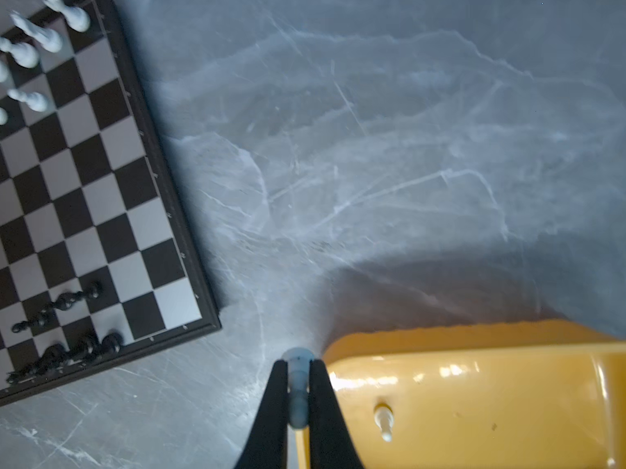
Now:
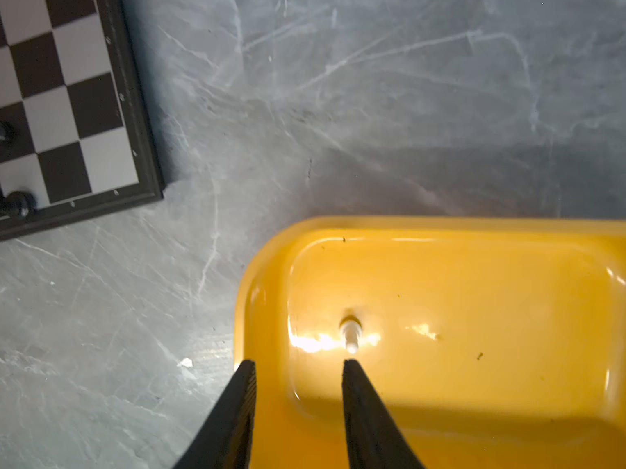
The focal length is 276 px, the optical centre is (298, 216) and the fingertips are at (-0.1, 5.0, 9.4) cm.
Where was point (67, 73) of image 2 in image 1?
[140, 242]
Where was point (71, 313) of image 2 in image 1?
[152, 419]
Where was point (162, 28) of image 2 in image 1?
[204, 191]
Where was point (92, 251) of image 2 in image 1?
[165, 367]
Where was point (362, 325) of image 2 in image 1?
[392, 410]
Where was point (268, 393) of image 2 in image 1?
out of view
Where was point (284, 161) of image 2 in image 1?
[311, 282]
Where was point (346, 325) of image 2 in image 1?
[379, 412]
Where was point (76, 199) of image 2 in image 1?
[154, 335]
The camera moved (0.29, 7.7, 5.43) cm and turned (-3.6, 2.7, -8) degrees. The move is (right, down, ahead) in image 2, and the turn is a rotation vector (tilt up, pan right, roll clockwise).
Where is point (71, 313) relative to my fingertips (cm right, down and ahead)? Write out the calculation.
Same point in image 1: (152, 419)
Lens distortion: small, but non-square pixels can throw off triangulation
Depth ≈ 22.7 cm
Right of the camera ≈ -18.6 cm
Down from the camera ≈ 7.5 cm
From the fingertips = (right, down, depth) - fingertips = (-18.6, 7.5, 22.7) - (-0.1, 5.0, 9.4) = (-18.5, 2.5, 13.3) cm
Between the fingers? no
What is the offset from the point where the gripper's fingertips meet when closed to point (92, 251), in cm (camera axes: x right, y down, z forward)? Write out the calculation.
Same point in image 1: (165, 367)
Lens distortion: small, but non-square pixels can throw off triangulation
Depth ≈ 22.0 cm
Right of the camera ≈ -16.4 cm
Down from the camera ≈ 2.6 cm
From the fingertips = (right, down, depth) - fingertips = (-16.4, 2.6, 22.0) - (-0.1, 5.0, 9.4) = (-16.3, -2.4, 12.6) cm
Between the fingers? no
